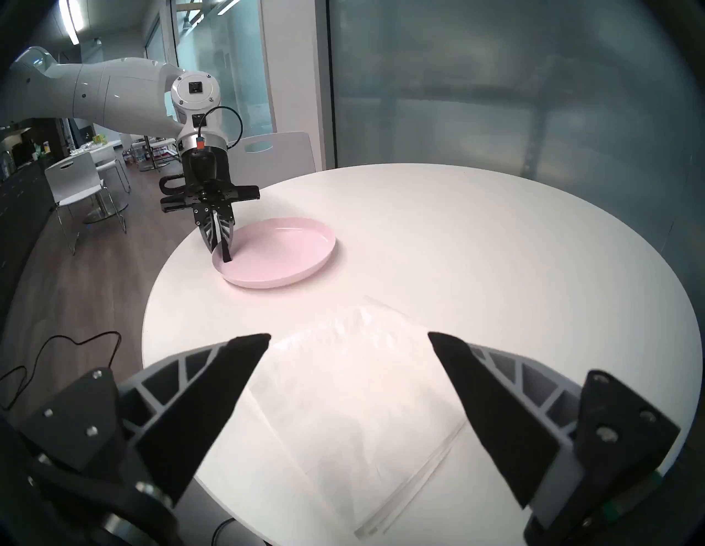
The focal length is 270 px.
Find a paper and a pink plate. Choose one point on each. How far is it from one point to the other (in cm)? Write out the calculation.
Paper: at (356, 395), depth: about 22.3 cm
Pink plate: at (277, 251), depth: about 42.3 cm
Offset in the image plane: about 18.0 cm
Depth offset = 42.3 - 22.3 = 20.0 cm
Straight-line distance = sqrt(offset in the image plane^2 + depth offset^2) = sqrt(18.0^2 + 20.0^2) = 26.9 cm
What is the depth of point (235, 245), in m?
0.448
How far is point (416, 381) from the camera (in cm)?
23.2
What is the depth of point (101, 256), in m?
2.023
